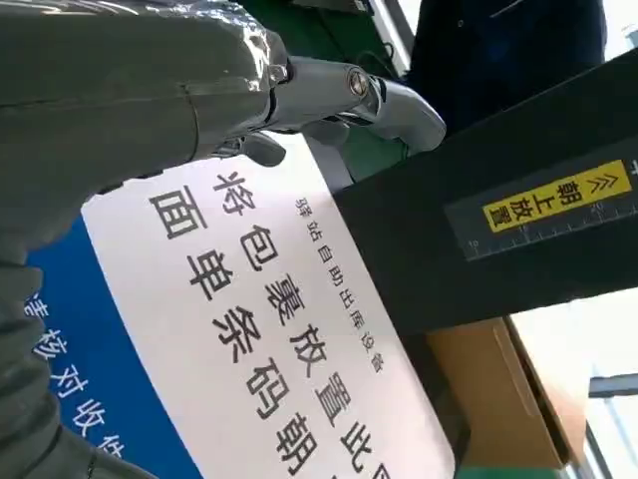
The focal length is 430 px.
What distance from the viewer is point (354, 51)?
0.529 m

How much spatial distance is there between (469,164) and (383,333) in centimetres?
15.2

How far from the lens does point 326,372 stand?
0.938ft

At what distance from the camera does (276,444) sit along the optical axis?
0.236 meters

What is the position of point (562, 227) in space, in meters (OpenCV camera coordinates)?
(0.162, -0.008, 0.275)

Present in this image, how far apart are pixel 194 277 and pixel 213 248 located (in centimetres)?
2.5

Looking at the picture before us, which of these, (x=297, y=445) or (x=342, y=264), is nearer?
(x=297, y=445)

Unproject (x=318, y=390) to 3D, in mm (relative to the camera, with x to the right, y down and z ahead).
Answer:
(0, 97, 274)

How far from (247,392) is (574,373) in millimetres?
376

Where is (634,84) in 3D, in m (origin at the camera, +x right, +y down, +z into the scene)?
(0.179, -0.088, 0.231)

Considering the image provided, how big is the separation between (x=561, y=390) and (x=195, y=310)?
1.158ft

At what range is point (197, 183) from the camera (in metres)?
0.267

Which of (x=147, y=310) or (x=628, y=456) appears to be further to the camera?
(x=628, y=456)

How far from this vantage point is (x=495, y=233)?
29.8 cm

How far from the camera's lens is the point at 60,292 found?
7.32 inches

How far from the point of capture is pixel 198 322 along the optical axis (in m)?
0.230

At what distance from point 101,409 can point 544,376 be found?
0.357 m

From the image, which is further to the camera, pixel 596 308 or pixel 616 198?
pixel 596 308

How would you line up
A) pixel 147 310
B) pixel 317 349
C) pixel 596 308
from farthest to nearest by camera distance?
pixel 596 308, pixel 317 349, pixel 147 310

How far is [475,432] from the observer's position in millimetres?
409

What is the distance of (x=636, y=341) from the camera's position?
2231 mm

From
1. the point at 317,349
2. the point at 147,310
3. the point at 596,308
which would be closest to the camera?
the point at 147,310

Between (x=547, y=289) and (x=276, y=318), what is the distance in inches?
7.52
